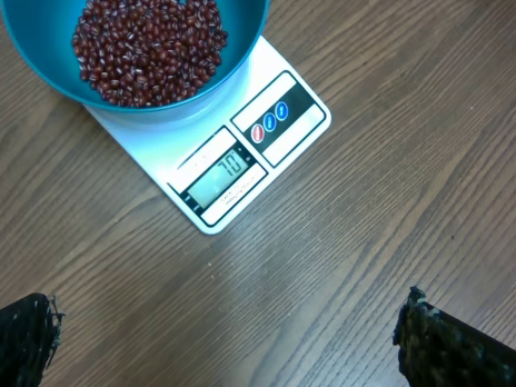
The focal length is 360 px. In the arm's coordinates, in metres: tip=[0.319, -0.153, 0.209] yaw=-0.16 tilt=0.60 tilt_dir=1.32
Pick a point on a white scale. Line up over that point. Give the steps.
White scale: at (212, 154)
Going straight down, the gripper lands at: (214, 262)
Offset right in the picture ≈ -0.003 m
Offset up in the picture ≈ 0.090 m
Picture right, in the arm's axes = (cos(yaw), sin(yaw)) = (cos(-0.16), sin(-0.16)) = (0.987, -0.159)
Picture up, in the arm's axes = (-sin(yaw), cos(yaw)) = (0.159, 0.987)
Move = offset right × picture right + offset up × picture up = -0.003 × (0.987, -0.159) + 0.090 × (0.159, 0.987) = (0.011, 0.089) m
Goal = tip + move = (0.319, -0.153) + (0.011, 0.089) = (0.330, -0.064) m
Length of the move = √(0.011² + 0.089²) = 0.090 m
Lined up before the move (within 0.02 m)? 0.090 ≥ 0.02, so no
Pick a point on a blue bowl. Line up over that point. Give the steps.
Blue bowl: at (42, 9)
Going straight down, the gripper lands at: (214, 262)
Offset right in the picture ≈ -0.124 m
Offset up in the picture ≈ 0.179 m
Picture right, in the arm's axes = (cos(yaw), sin(yaw)) = (cos(-0.16), sin(-0.16)) = (0.987, -0.159)
Picture up, in the arm's axes = (-sin(yaw), cos(yaw)) = (0.159, 0.987)
Move = offset right × picture right + offset up × picture up = -0.124 × (0.987, -0.159) + 0.179 × (0.159, 0.987) = (-0.094, 0.196) m
Goal = tip + move = (0.319, -0.153) + (-0.094, 0.196) = (0.225, 0.043) m
Length of the move = √((-0.094)² + 0.196²) = 0.217 m
Lined up before the move (within 0.02 m)? 0.217 ≥ 0.02, so no
